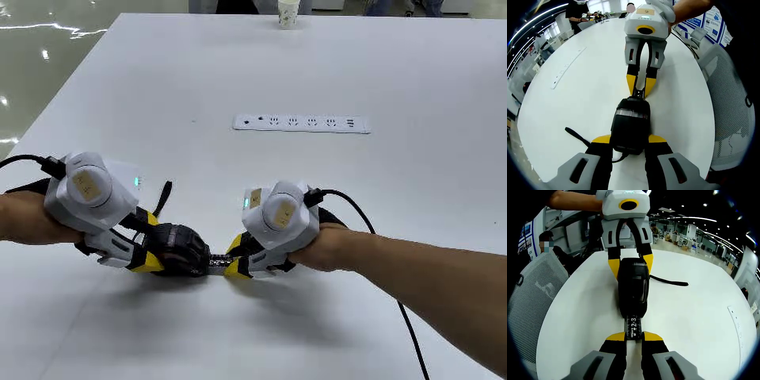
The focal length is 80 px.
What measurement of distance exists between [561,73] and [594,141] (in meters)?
0.392

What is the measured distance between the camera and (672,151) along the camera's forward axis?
5.59 inches

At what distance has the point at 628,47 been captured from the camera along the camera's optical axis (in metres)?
0.151

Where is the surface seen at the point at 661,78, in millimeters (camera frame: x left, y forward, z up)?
(-88, 236, 55)

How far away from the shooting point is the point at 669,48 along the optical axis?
329 mm

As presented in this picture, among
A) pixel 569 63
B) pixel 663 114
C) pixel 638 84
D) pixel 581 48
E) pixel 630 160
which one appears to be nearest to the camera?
pixel 630 160

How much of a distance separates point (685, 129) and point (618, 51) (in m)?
0.373

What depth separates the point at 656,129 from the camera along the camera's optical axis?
17.0cm

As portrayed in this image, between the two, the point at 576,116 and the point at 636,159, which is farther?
the point at 576,116

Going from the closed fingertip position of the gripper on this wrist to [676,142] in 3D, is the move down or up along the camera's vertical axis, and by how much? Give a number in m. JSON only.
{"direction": "down", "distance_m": 0.049}

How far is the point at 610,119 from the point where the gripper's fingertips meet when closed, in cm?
8.6

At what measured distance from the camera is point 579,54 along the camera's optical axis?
352 millimetres

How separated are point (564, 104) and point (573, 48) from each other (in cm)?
48.2

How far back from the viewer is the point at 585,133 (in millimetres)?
166

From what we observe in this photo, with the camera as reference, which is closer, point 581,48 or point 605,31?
point 581,48

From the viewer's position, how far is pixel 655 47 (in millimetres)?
143

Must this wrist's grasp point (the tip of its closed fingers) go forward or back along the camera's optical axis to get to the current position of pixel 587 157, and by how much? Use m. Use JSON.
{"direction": "back", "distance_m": 0.064}

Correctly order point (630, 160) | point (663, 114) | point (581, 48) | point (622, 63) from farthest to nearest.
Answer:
point (581, 48)
point (622, 63)
point (663, 114)
point (630, 160)

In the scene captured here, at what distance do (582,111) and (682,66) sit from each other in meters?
0.370

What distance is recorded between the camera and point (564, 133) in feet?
0.531

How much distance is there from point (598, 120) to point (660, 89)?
0.585 feet

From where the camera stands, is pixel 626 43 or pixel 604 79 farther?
pixel 604 79

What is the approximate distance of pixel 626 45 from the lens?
14.9cm

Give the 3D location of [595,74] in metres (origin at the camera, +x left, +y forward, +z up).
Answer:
(0.120, 0.256, 0.074)

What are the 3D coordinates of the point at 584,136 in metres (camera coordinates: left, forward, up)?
(0.115, 0.163, -0.097)

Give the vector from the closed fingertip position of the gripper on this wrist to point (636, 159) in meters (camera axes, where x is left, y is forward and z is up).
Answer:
(-0.007, 0.020, -0.070)
